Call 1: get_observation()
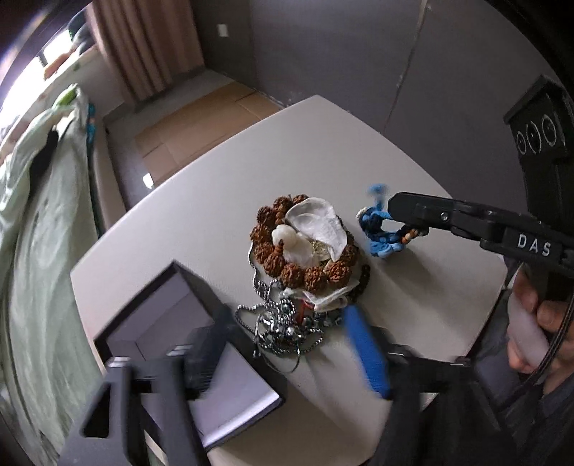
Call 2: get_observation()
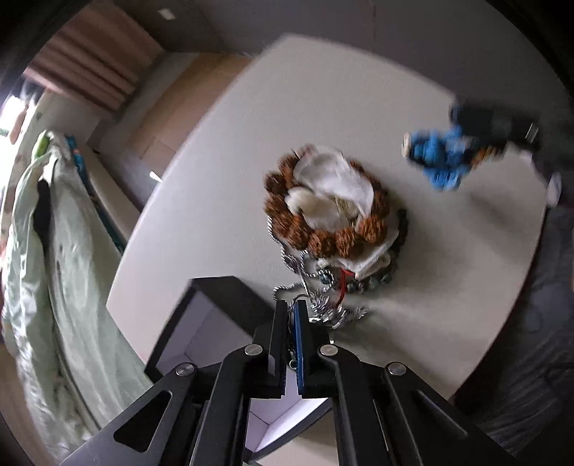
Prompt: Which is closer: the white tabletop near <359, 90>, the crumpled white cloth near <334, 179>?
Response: The crumpled white cloth.

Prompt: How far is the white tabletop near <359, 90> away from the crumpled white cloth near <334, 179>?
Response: 111mm.

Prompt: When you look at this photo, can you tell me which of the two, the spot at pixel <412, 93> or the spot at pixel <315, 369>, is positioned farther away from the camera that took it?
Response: The spot at pixel <412, 93>.

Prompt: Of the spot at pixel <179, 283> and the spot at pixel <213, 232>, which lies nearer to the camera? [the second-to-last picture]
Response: The spot at pixel <179, 283>.

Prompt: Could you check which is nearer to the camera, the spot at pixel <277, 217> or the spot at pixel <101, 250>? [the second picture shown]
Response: The spot at pixel <277, 217>.

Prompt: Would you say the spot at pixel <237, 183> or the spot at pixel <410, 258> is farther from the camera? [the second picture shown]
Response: The spot at pixel <237, 183>.

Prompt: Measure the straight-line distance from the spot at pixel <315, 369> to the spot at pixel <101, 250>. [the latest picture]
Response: 447mm.

